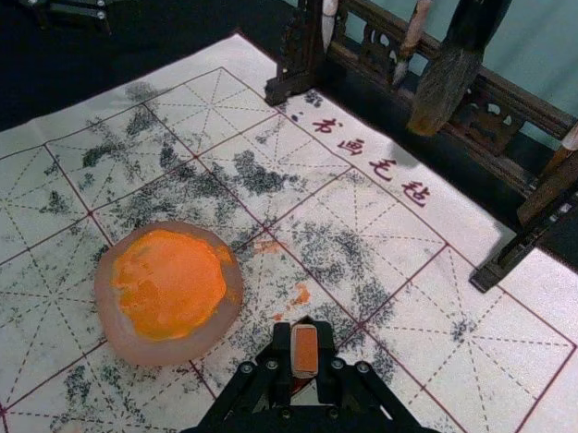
Work out how far the point at (x=319, y=250) is from the block located at (x=305, y=350). Answer in cm. Roughly is fine.
=> 13 cm.
Of the point at (x=6, y=168) and the block located at (x=305, y=350), which lies nearer to the camera?
=> The block located at (x=305, y=350).
What's the distance to the point at (x=53, y=368) from the camera position in cm? Roughly is fine.
=> 22 cm.
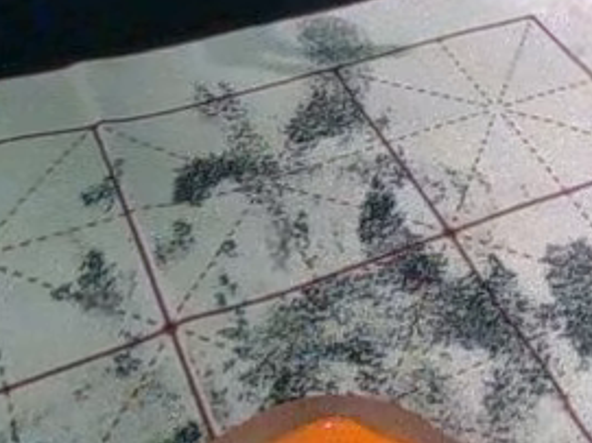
Work out how far the point at (x=577, y=300) is from the point at (x=215, y=234). Answer in cm. Roughly is fine.
=> 12 cm.
Of the point at (x=239, y=116) and the point at (x=239, y=354), which lies nearer to the camera?
=> The point at (x=239, y=354).
What's the distance to the point at (x=215, y=217) from the camera position in cm? Roughly is fine.
=> 30 cm.
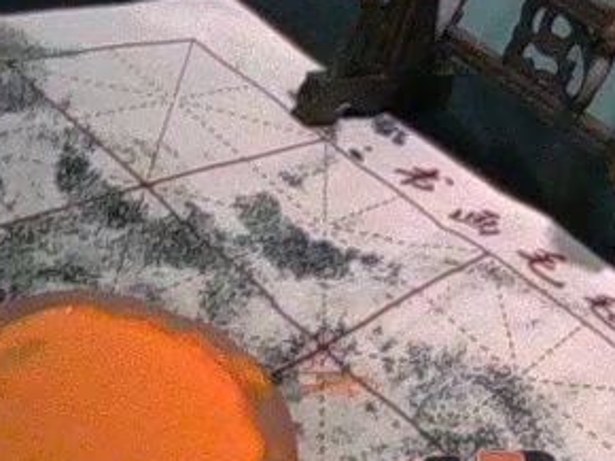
Work out how far the point at (x=463, y=39) is from the point at (x=32, y=56). Answer in cm. Roughly is fine.
=> 19 cm.
Of the point at (x=463, y=39) and the point at (x=183, y=275), which lies nearer to the camera?
=> The point at (x=183, y=275).
What's the distance to the point at (x=32, y=56) from the camera position in cm? Roughly is fine.
=> 39 cm.
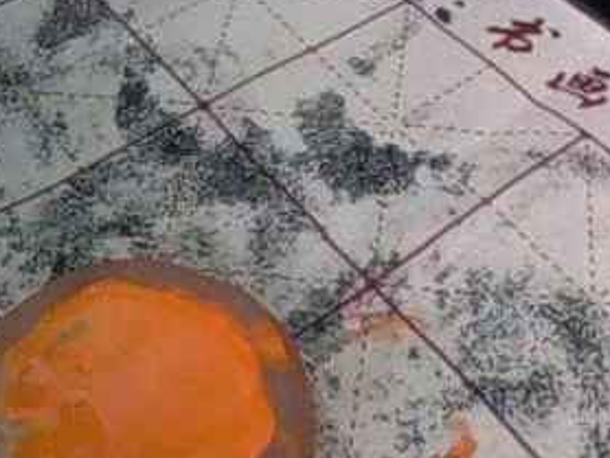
Work out how far the point at (x=562, y=408) is from the point at (x=3, y=275). Answer in cm. Roughly is fine.
=> 18 cm.
Of the point at (x=396, y=235) and the point at (x=562, y=408), which lies nearer to the camera?
=> The point at (x=562, y=408).
What's the distance to the point at (x=404, y=1) from the camera position in cm? Roughly is fine.
=> 36 cm.
